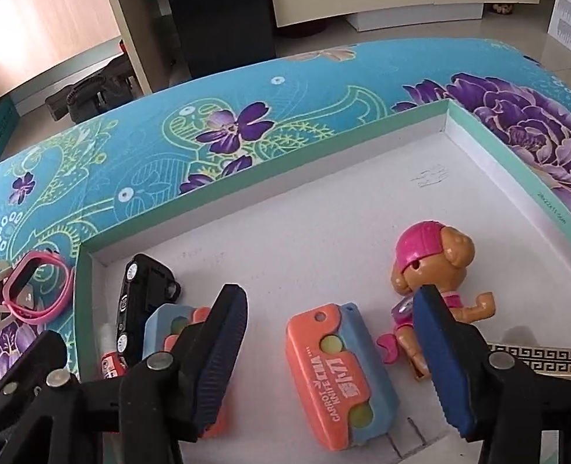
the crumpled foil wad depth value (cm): No crumpled foil wad in view
shallow box (x, y): [271, 173]
real distance the gold patterned bar @ [545, 357] to pixel [35, 258] (cm): 33
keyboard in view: No
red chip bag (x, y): Not in frame
estimated 3D distance, pixel [169, 13] to the black toy car @ [143, 296] (cm): 144
